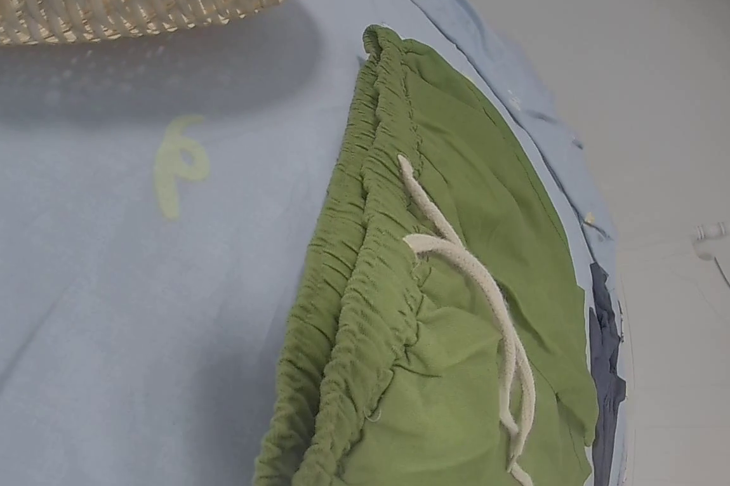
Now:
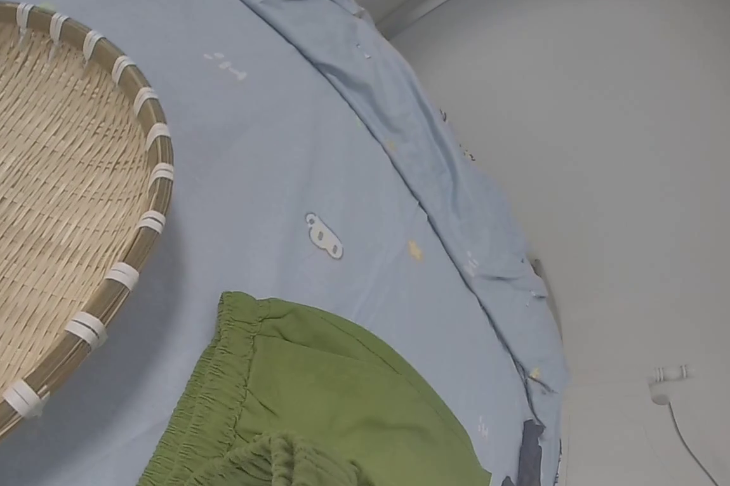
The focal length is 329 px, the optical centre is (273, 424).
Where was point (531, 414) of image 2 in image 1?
[593, 259]
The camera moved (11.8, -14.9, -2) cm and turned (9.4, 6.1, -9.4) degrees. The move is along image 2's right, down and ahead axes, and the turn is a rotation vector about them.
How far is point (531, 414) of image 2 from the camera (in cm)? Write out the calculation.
Match in image 1: (593, 259)
Lens distortion: too large to triangulate
Estimated depth ≈ 72.6 cm
